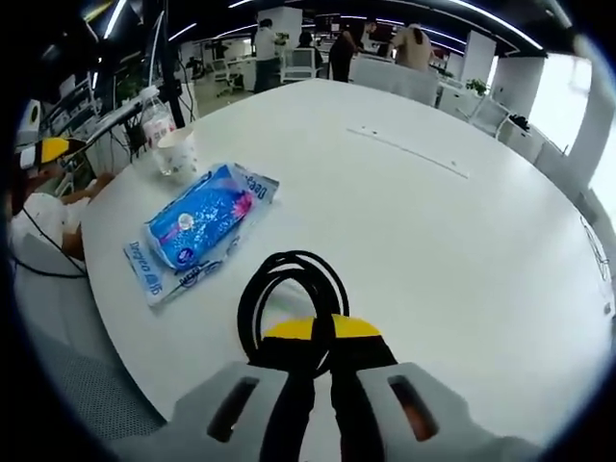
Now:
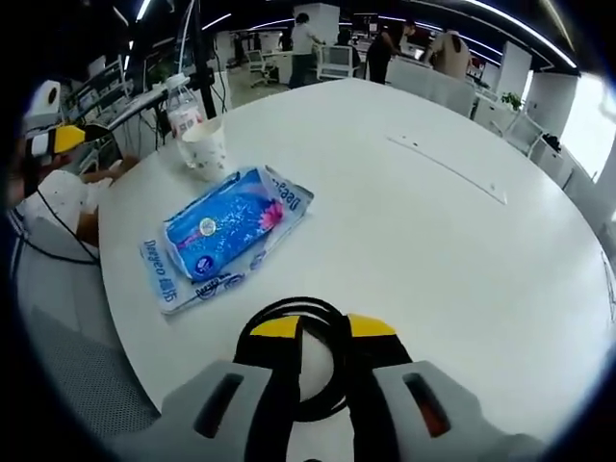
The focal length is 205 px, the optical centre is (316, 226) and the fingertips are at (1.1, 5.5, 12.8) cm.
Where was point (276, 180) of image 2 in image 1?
[244, 174]
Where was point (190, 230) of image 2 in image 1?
[170, 225]
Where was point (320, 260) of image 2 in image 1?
[290, 239]
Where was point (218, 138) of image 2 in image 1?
[189, 142]
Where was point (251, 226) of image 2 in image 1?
[225, 217]
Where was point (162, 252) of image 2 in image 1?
[145, 251]
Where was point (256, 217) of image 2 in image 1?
[229, 208]
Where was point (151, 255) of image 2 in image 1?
[136, 254]
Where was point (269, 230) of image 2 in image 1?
[241, 218]
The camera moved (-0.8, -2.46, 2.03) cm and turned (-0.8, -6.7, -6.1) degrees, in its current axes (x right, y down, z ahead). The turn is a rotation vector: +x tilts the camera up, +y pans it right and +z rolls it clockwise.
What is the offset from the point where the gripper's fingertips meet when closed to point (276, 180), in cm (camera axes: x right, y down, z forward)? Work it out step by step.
Same point in image 1: (244, 174)
Lens distortion: too large to triangulate
Depth ≈ 25.6 cm
Right of the camera ≈ -5.2 cm
Down from the camera ≈ -5.9 cm
Offset = (right, down, depth) - fingertips = (-5.2, -5.9, 25.6) - (1.1, 5.5, 12.8) = (-6.3, -11.4, 12.8) cm
Between the fingers? no
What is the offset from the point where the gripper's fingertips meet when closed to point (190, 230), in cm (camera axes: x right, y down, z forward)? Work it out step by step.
Same point in image 1: (170, 225)
Lens distortion: too large to triangulate
Depth ≈ 18.4 cm
Right of the camera ≈ -13.2 cm
Down from the camera ≈ 0.5 cm
Offset = (right, down, depth) - fingertips = (-13.2, 0.5, 18.4) - (1.1, 5.5, 12.8) = (-14.3, -5.0, 5.6) cm
Between the fingers? no
